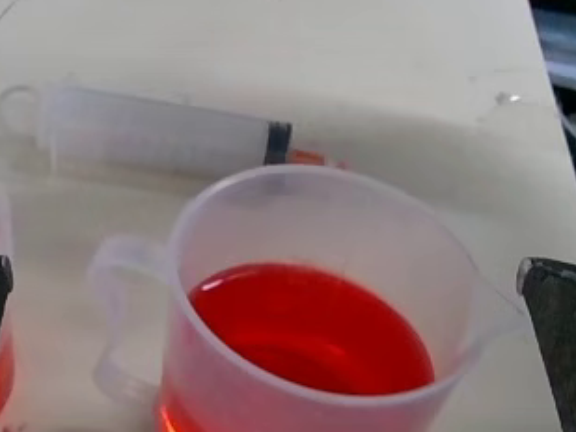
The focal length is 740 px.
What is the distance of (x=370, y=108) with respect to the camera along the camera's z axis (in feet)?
1.505

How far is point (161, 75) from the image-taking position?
0.446 metres

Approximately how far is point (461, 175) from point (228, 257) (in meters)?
0.215

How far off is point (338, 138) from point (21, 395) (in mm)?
235

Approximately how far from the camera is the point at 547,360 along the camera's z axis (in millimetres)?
102

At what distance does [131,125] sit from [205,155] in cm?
4.1

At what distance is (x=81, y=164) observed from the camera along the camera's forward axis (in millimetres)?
367

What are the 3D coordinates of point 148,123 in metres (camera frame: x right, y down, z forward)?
(-0.072, -0.048, 0.375)

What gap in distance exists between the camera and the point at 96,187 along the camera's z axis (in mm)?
356

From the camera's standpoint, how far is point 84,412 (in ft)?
0.859

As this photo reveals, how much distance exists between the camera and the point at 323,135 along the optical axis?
427 millimetres

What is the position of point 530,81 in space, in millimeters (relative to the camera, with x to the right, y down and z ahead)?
(164, -93, 528)

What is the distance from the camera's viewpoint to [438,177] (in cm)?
41.8

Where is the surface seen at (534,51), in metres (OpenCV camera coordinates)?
(0.178, -0.121, 0.565)

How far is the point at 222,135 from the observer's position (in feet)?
1.237

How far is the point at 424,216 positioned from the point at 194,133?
0.568 feet
